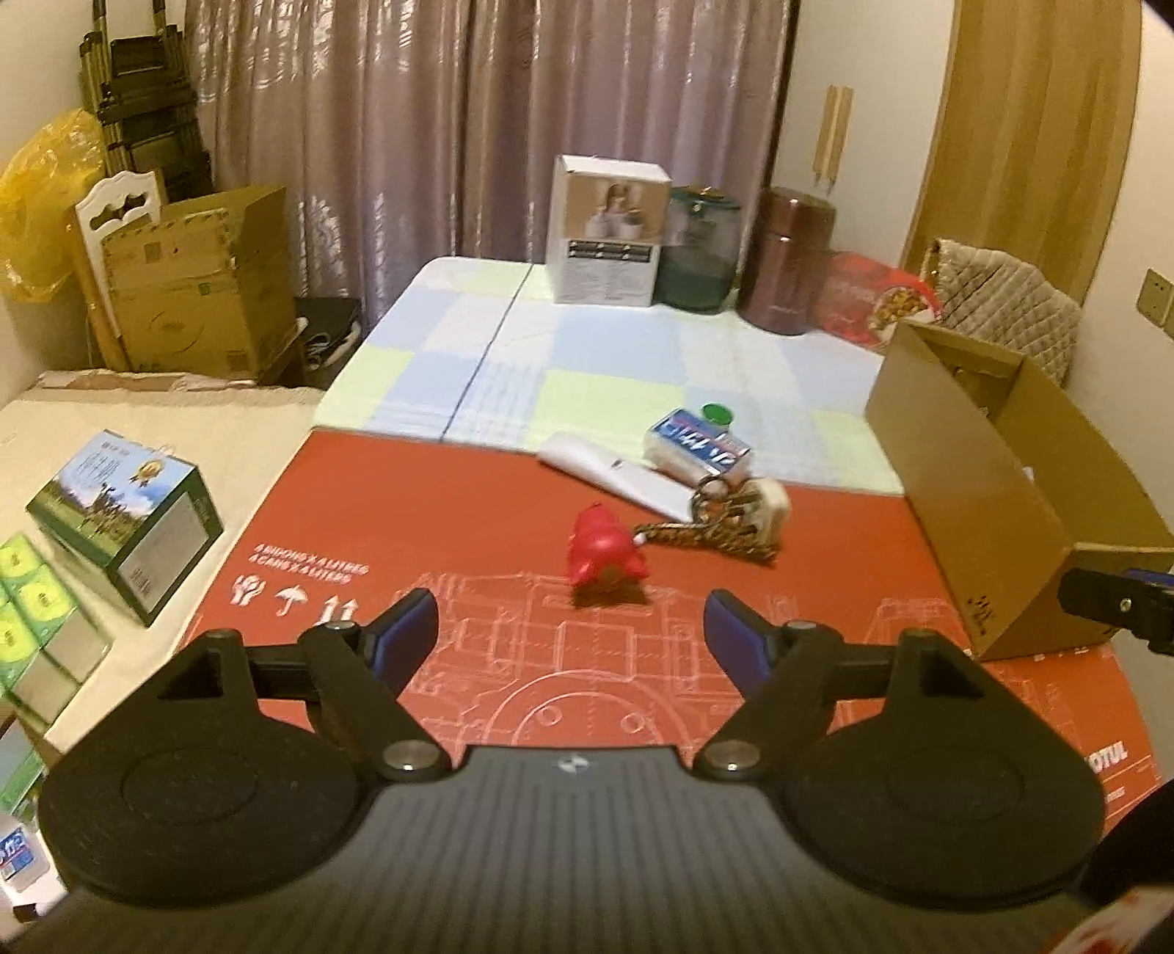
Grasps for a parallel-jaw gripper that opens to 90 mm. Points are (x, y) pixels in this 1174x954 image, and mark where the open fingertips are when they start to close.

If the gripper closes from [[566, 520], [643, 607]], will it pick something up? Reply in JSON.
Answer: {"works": true}

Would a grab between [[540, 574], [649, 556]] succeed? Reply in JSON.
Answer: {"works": true}

